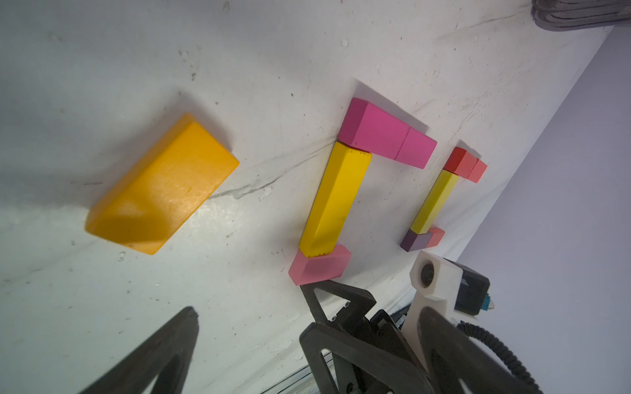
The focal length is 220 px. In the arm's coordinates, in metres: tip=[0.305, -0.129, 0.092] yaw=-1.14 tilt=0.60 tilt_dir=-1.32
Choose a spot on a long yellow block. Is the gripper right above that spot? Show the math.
Long yellow block: pixel (336, 201)
Spot straight below the gripper: (247, 222)
Gap right in the picture ≈ 0.065 m
Gap up in the picture ≈ -0.002 m
Picture right, in the arm's axes = (cos(yaw), sin(yaw)) = (cos(-1.14), sin(-1.14)) = (0.418, -0.909)
Picture up, in the arm's axes = (-sin(yaw), cos(yaw)) = (0.909, 0.418)
Move = gap right * picture right + gap up * picture up = 0.065 * (0.418, -0.909) + (-0.002) * (0.909, 0.418) = (0.025, -0.060) m
Goal = tip + move = (0.305, -0.129) + (0.025, -0.060) = (0.330, -0.189) m
Distance to move = sqrt(0.025^2 + (-0.060)^2) = 0.065 m
Lined up (within 0.02 m)? 0.065 >= 0.02, so no
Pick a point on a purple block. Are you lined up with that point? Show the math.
Purple block: pixel (414, 242)
Spot straight below the gripper: (247, 222)
Gap right in the picture ≈ 0.222 m
Gap up in the picture ≈ -0.132 m
Picture right, in the arm's axes = (cos(yaw), sin(yaw)) = (cos(-1.14), sin(-1.14)) = (0.418, -0.909)
Picture up, in the arm's axes = (-sin(yaw), cos(yaw)) = (0.909, 0.418)
Move = gap right * picture right + gap up * picture up = 0.222 * (0.418, -0.909) + (-0.132) * (0.909, 0.418) = (-0.027, -0.257) m
Goal = tip + move = (0.305, -0.129) + (-0.027, -0.257) = (0.278, -0.386) m
Distance to move = sqrt((-0.027)^2 + (-0.257)^2) = 0.258 m
Lined up (within 0.02 m)? 0.258 >= 0.02, so no
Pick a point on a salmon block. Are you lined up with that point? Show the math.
Salmon block: pixel (437, 235)
Spot straight below the gripper: (247, 222)
Gap right in the picture ≈ 0.291 m
Gap up in the picture ≈ -0.154 m
Picture right, in the arm's axes = (cos(yaw), sin(yaw)) = (cos(-1.14), sin(-1.14)) = (0.418, -0.909)
Picture up, in the arm's axes = (-sin(yaw), cos(yaw)) = (0.909, 0.418)
Move = gap right * picture right + gap up * picture up = 0.291 * (0.418, -0.909) + (-0.154) * (0.909, 0.418) = (-0.018, -0.329) m
Goal = tip + move = (0.305, -0.129) + (-0.018, -0.329) = (0.287, -0.458) m
Distance to move = sqrt((-0.018)^2 + (-0.329)^2) = 0.329 m
Lined up (within 0.02 m)? 0.329 >= 0.02, so no
